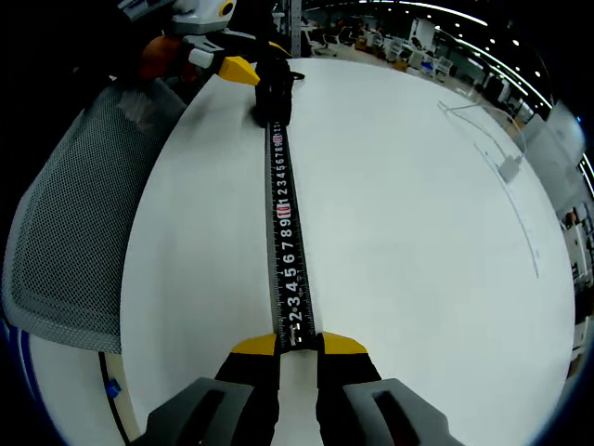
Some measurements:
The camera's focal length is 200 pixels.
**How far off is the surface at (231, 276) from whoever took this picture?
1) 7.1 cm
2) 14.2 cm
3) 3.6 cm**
2

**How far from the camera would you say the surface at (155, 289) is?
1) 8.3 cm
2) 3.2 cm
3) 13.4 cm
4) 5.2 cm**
3

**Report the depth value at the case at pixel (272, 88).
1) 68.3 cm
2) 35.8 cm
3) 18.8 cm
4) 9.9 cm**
3

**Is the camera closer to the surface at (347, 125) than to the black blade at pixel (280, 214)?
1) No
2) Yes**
1

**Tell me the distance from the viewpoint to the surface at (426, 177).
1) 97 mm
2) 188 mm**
2

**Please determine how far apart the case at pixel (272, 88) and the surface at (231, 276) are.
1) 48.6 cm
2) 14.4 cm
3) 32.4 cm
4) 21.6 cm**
4

